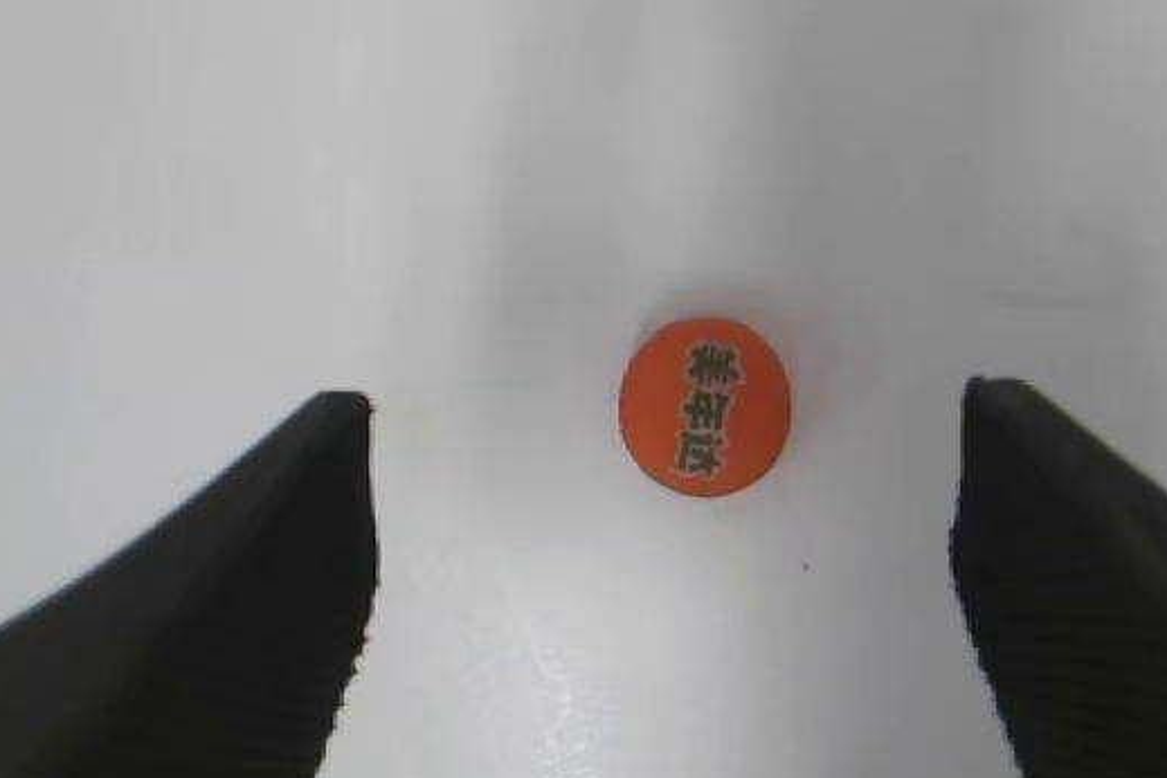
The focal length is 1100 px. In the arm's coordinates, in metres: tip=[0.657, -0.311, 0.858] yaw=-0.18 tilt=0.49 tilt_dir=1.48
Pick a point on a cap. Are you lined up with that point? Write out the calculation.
Cap: at (709, 403)
Spot straight below the gripper: (677, 430)
Offset right in the picture ≈ 0.005 m
Offset up in the picture ≈ 0.004 m
Picture right, in the arm's axes = (cos(yaw), sin(yaw)) = (cos(-0.18), sin(-0.18)) = (0.984, -0.179)
Picture up, in the arm's axes = (-sin(yaw), cos(yaw)) = (0.179, 0.984)
Move = offset right · picture right + offset up · picture up = 0.005 · (0.984, -0.179) + 0.004 · (0.179, 0.984) = (0.006, 0.003) m
Target = tip + move = (0.657, -0.311) + (0.006, 0.003) = (0.663, -0.308) m
Length of the move = √(0.006² + 0.003²) = 0.007 m
Lined up (within 0.02 m)? 0.007 < 0.02, so yes
